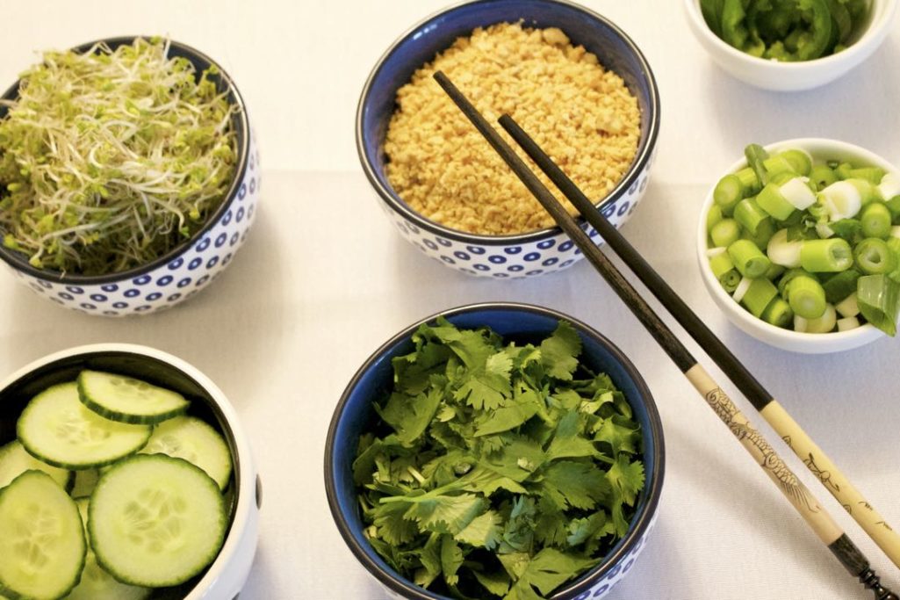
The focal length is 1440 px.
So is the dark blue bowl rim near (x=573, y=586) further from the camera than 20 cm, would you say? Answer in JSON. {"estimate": true}
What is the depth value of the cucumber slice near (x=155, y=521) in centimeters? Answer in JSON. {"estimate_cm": 48.3}
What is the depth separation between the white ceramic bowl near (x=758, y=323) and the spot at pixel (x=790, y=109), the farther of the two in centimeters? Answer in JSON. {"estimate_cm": 9.1}
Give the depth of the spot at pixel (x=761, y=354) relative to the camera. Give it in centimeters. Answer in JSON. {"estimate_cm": 56.6}
